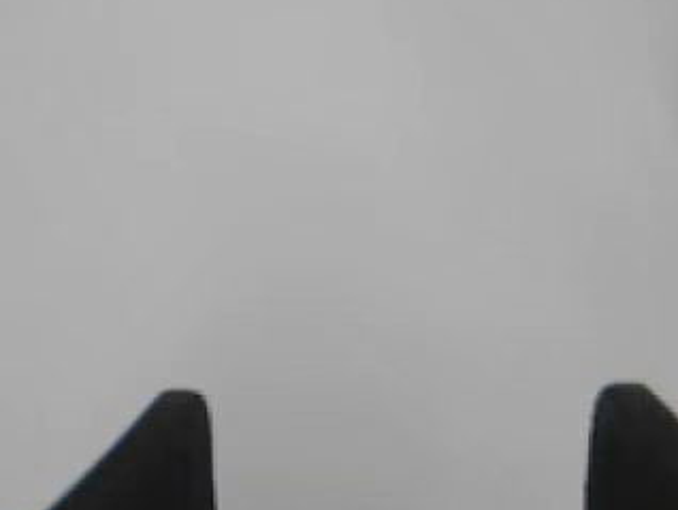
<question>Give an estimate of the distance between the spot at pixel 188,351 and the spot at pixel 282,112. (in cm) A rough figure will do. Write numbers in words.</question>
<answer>fifteen centimetres</answer>
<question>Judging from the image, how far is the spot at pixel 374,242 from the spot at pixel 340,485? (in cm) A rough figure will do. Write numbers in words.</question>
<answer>twelve centimetres</answer>
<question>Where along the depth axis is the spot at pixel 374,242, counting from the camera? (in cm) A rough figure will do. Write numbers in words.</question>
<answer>forty-seven centimetres</answer>
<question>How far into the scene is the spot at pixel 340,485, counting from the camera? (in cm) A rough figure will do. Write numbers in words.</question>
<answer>thirty-nine centimetres</answer>
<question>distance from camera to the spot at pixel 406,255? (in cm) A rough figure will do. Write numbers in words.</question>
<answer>forty-six centimetres</answer>
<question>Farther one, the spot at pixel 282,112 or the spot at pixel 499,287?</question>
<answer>the spot at pixel 282,112</answer>
